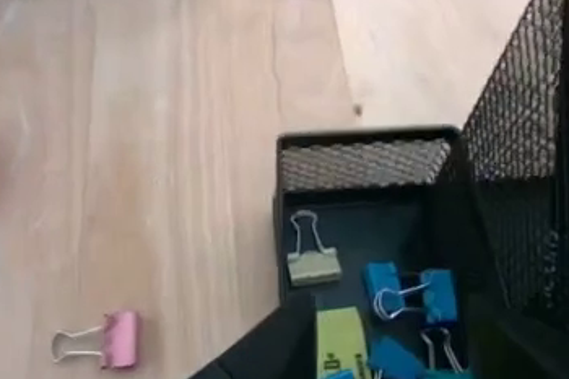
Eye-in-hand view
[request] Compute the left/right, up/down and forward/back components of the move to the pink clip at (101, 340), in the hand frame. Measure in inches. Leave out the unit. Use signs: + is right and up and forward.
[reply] [-3.0, -1.1, +1.3]
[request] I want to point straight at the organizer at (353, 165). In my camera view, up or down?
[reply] up
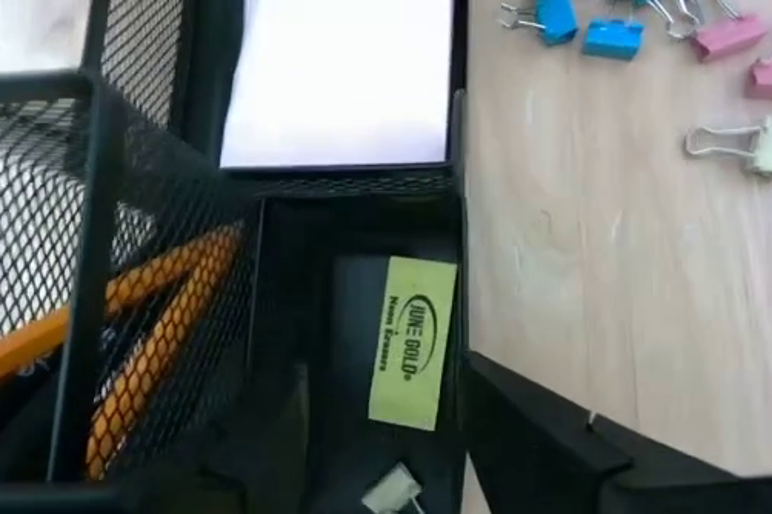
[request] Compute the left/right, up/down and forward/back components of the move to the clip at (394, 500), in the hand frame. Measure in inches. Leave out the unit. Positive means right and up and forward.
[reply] [+0.3, -2.3, +0.9]
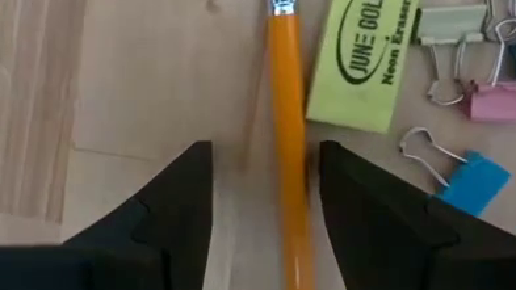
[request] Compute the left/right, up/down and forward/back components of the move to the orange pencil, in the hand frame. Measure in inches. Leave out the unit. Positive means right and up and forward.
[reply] [+0.2, +0.6, -0.5]
